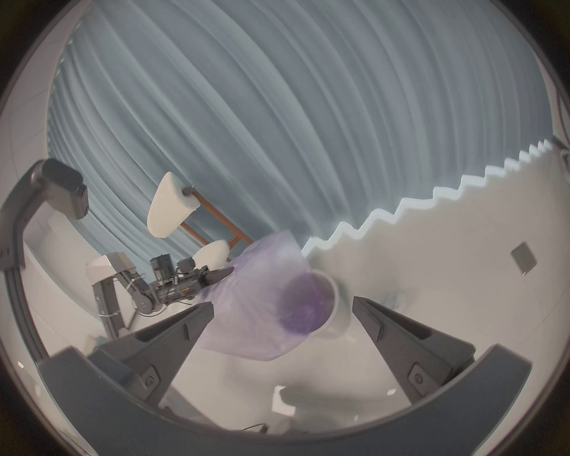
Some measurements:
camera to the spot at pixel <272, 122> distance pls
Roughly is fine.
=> The spot at pixel <272, 122> has a depth from the camera of 52 cm.
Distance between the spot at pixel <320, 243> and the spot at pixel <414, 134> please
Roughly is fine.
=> Taking depth into account, the spot at pixel <320, 243> and the spot at pixel <414, 134> are 73 cm apart.
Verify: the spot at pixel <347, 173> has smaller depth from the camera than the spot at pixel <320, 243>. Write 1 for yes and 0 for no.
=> 1
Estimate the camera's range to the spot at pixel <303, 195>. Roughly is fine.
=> From the lens, the spot at pixel <303, 195> is about 73 cm away.
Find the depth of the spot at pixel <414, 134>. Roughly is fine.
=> The estimated depth of the spot at pixel <414, 134> from the camera is 46 cm.
